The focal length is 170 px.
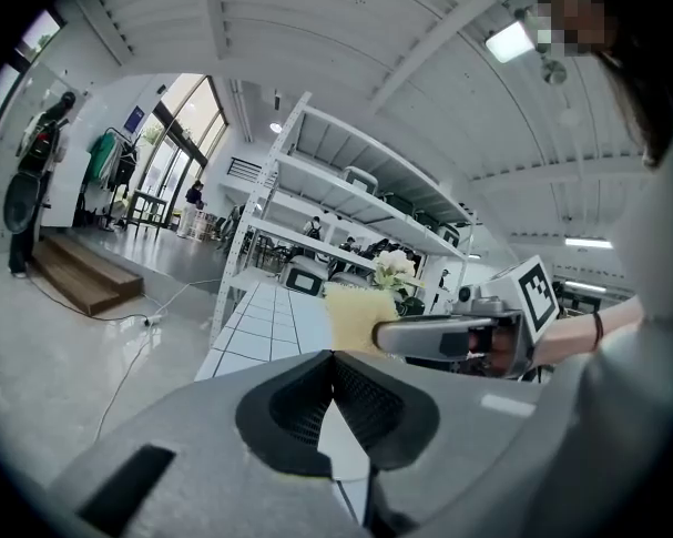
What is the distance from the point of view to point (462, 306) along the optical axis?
0.17 metres

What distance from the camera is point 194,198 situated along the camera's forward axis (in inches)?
135.40

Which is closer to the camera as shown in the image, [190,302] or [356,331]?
[356,331]

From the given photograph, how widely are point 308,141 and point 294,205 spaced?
6169mm

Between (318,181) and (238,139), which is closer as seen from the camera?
(318,181)

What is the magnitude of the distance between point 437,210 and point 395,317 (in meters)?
1.94

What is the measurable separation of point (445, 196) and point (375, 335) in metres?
1.67

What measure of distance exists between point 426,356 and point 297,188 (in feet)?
4.86

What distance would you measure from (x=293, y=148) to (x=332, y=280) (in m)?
1.29

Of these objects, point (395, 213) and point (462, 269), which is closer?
point (395, 213)

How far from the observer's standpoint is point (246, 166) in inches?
242.55

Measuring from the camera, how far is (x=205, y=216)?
4.10 metres

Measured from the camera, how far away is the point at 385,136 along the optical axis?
1761mm

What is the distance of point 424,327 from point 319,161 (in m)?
1.80

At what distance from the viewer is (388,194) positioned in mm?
1269

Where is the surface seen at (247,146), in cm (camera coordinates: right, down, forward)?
(-398.1, -554.9, 601.1)

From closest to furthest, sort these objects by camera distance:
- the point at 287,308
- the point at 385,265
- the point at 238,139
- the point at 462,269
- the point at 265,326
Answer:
the point at 265,326 → the point at 287,308 → the point at 385,265 → the point at 462,269 → the point at 238,139

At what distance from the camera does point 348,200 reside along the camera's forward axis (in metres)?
1.24

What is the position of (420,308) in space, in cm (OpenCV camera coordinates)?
(94.2, 44.6, 173.5)

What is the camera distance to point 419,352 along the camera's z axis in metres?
0.12

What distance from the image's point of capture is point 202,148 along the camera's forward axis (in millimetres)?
3804

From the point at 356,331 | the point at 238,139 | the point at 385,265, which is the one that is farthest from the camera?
the point at 238,139

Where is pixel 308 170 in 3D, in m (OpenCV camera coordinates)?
(-0.164, -0.596, 0.912)
